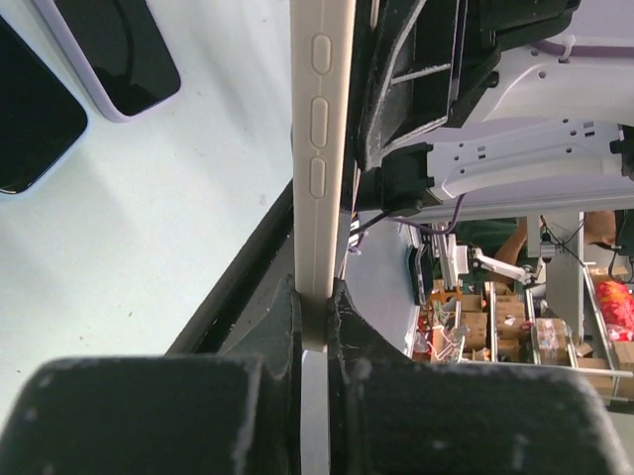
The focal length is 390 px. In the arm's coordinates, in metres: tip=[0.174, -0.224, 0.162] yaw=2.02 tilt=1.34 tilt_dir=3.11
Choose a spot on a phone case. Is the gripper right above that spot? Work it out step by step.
Phone case: at (322, 24)
Spot straight below the gripper: (69, 293)
Gap right in the picture ~ -0.077 m, ignoring height (the point only appears right of the landing spot because of the viewpoint)
Gap up in the picture ~ 0.044 m
Picture right, in the arm's axes = (cos(yaw), sin(yaw)) = (cos(2.02), sin(2.02)) = (-0.434, 0.901)
Picture up, in the arm's axes = (-sin(yaw), cos(yaw)) = (-0.901, -0.434)
Move = gap right * picture right + gap up * picture up = -0.077 * (-0.434, 0.901) + 0.044 * (-0.901, -0.434) = (-0.006, -0.088) m
New position = tip + move = (0.174, -0.224) + (-0.006, -0.088) = (0.168, -0.312) m
Length of the move = sqrt((-0.006)**2 + (-0.088)**2) = 0.088 m
Lined up (within 0.02 m)? 0.088 >= 0.02, so no
